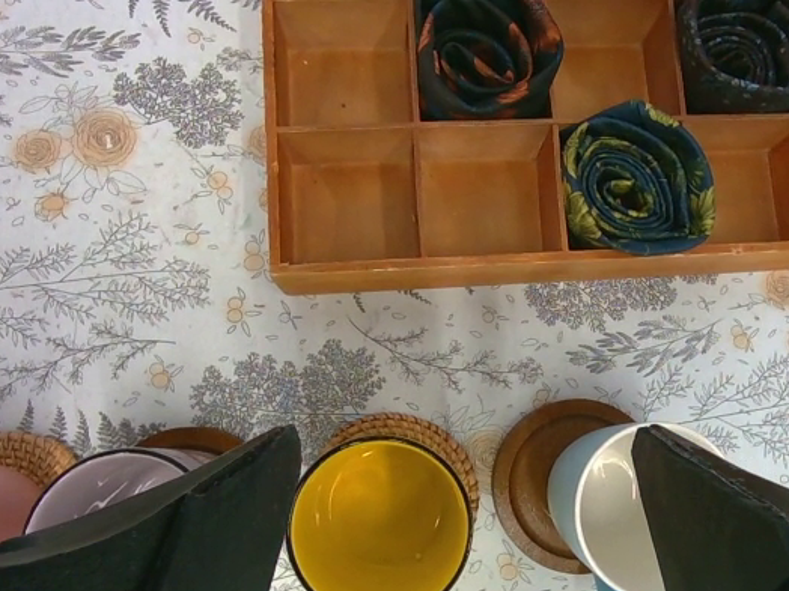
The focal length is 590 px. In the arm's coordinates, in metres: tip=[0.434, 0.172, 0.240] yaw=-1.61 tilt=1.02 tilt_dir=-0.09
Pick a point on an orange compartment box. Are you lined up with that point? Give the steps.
Orange compartment box: at (344, 196)
Where the gripper would land, going straight down: (443, 447)
Offset right in the picture ≈ -0.065 m
Offset up in the picture ≈ 0.164 m
Picture right, in the arm's axes = (cos(yaw), sin(yaw)) = (cos(-1.61), sin(-1.61)) = (-0.039, -0.999)
Picture up, in the arm's axes = (-sin(yaw), cos(yaw)) = (0.999, -0.039)
Move = offset right × picture right + offset up × picture up = -0.065 × (-0.039, -0.999) + 0.164 × (0.999, -0.039) = (0.166, 0.059) m
New position = tip + move = (0.434, 0.172) + (0.166, 0.059) = (0.600, 0.231) m
Distance to move = √(0.166² + 0.059²) = 0.176 m
Lined up (within 0.02 m)? 0.176 ≥ 0.02, so no
